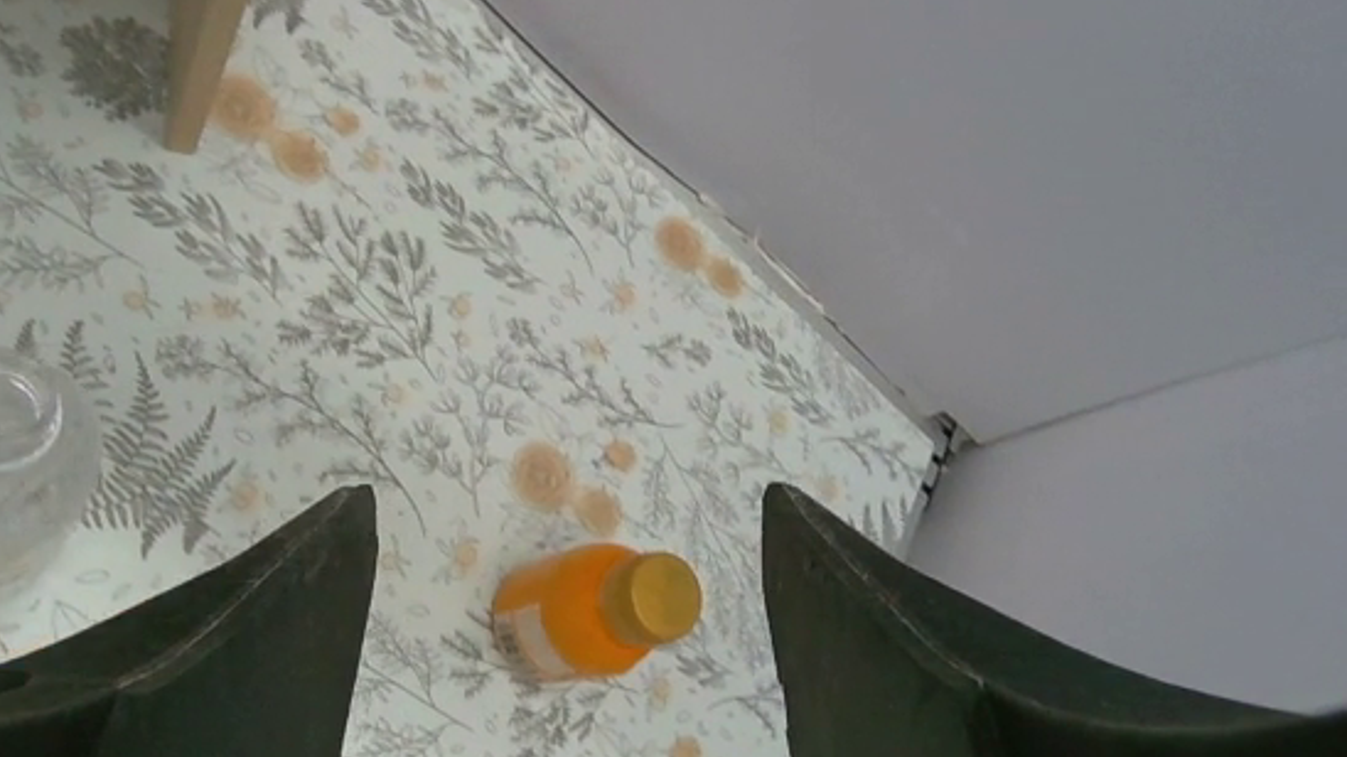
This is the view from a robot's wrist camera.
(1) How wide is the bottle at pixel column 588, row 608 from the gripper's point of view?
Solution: Around 6.1 cm
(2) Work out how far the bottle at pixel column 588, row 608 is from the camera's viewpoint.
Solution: Around 44.0 cm
